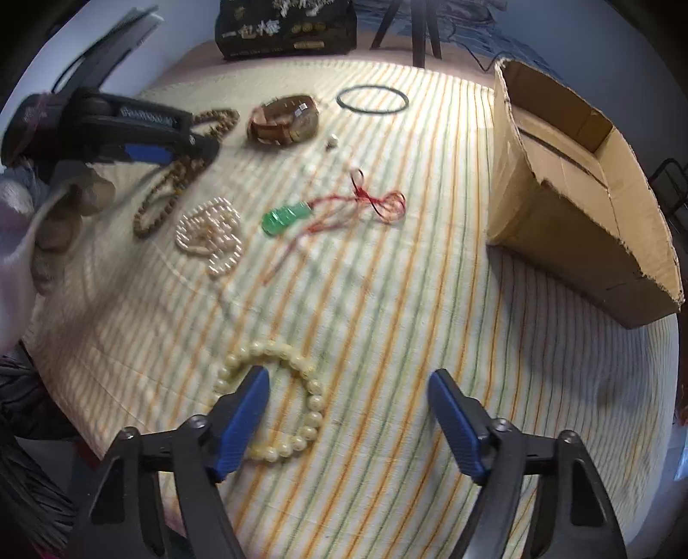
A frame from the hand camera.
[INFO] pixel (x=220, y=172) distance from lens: 6.8 in
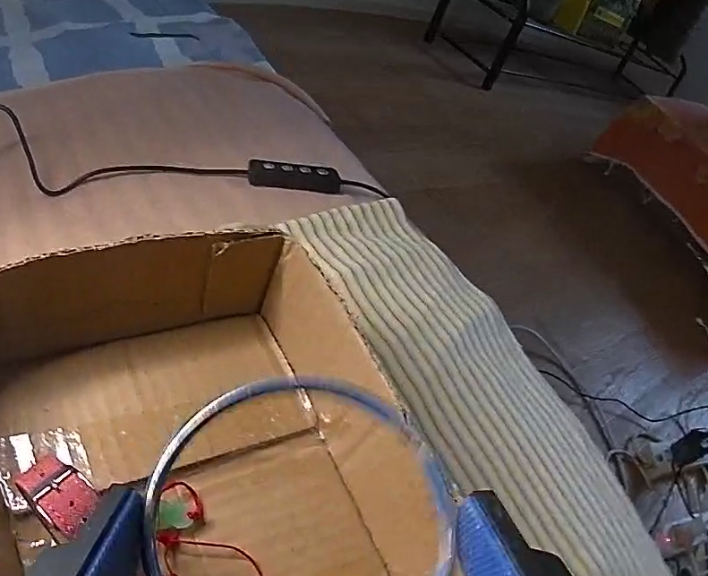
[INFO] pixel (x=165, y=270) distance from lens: 9.9 in
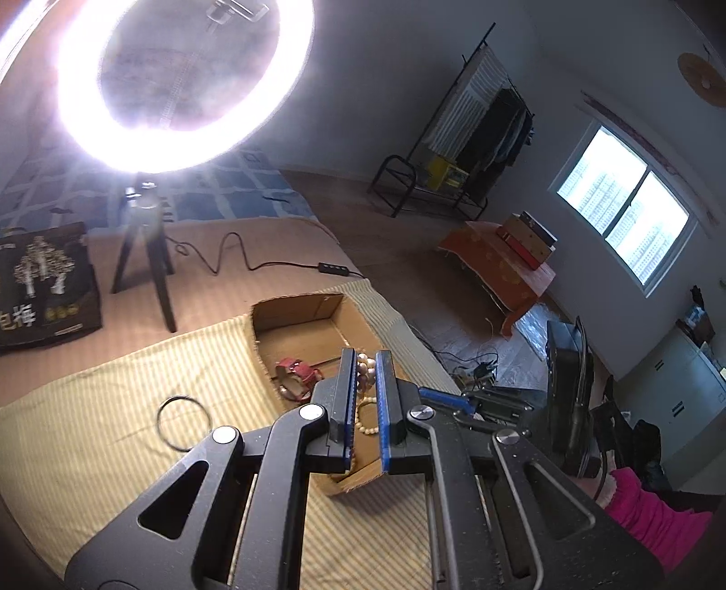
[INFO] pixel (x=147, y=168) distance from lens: 7.9 in
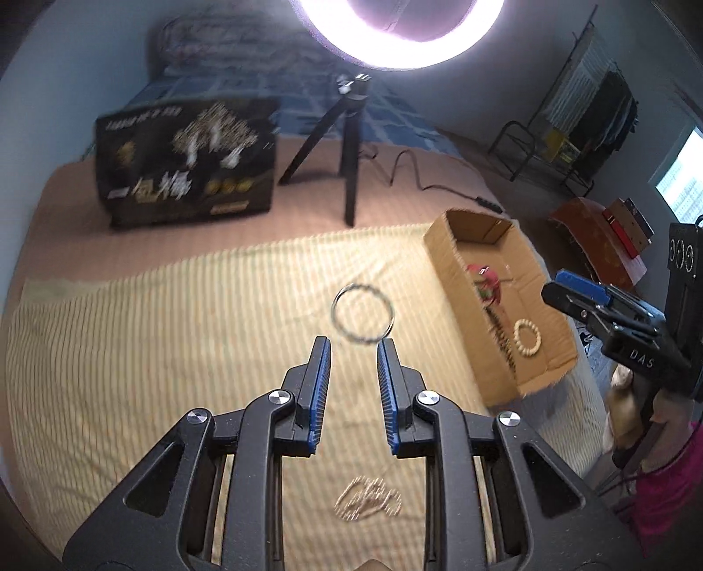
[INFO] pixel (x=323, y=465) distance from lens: 7.7 in
